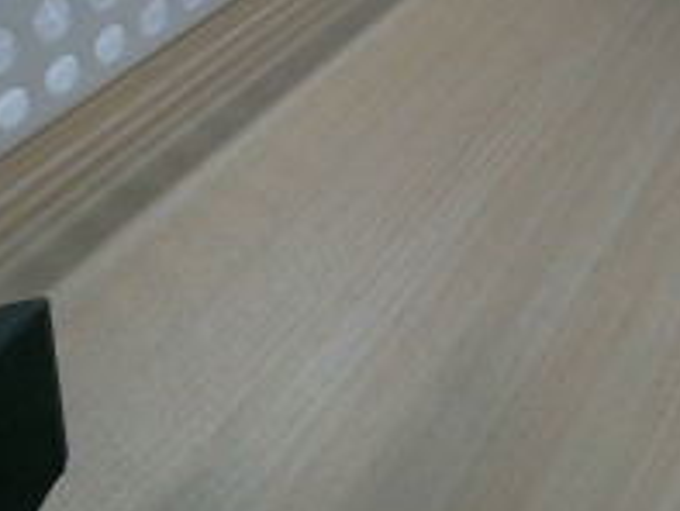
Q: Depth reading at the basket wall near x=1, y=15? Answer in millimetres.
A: 139 millimeters
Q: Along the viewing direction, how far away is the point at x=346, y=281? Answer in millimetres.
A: 159 millimeters
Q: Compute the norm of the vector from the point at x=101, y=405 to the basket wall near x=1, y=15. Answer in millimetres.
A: 74 millimeters
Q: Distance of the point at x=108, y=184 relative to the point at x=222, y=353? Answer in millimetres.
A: 50 millimeters
